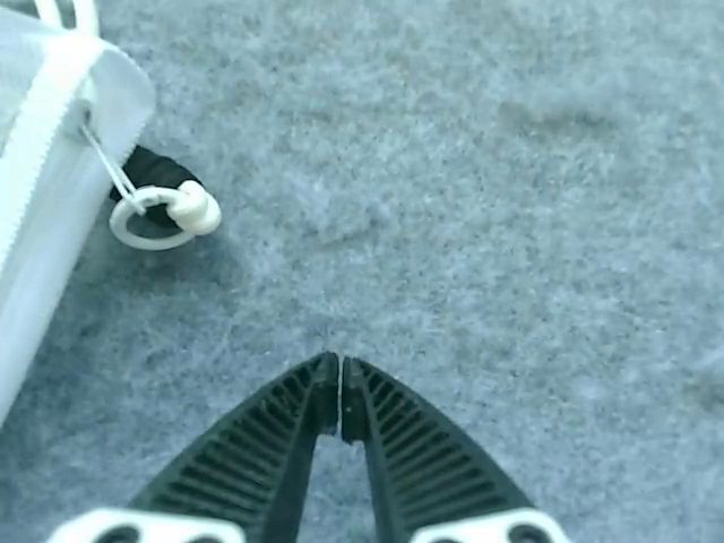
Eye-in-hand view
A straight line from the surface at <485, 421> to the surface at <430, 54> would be 11.2 cm long.
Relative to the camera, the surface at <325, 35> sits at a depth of 16.3 cm.
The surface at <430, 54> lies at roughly 16.1 cm from the camera.
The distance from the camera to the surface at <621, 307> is 14.4 cm.
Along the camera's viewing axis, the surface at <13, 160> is 11.2 cm out.
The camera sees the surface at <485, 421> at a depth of 13.8 cm.
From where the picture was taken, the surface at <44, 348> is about 14.4 cm away.
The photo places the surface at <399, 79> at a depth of 15.9 cm.
